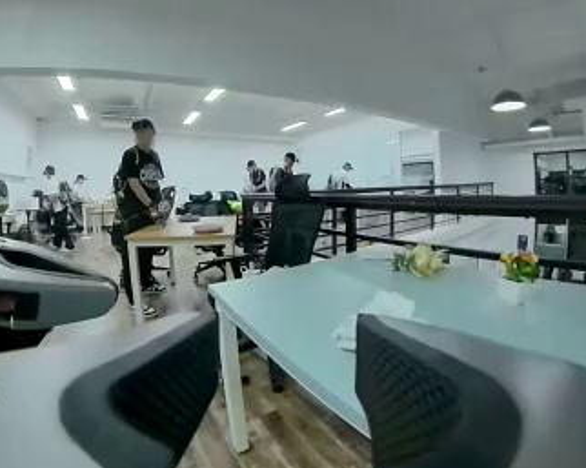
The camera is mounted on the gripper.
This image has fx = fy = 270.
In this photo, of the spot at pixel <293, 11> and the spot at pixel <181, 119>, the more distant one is the spot at pixel <181, 119>.
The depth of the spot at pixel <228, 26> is 2.25 m.
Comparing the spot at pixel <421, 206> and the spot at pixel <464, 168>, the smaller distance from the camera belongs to the spot at pixel <421, 206>.
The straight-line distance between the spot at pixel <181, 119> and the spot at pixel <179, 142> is 0.55 m.
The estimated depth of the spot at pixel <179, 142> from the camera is 5.55 m.
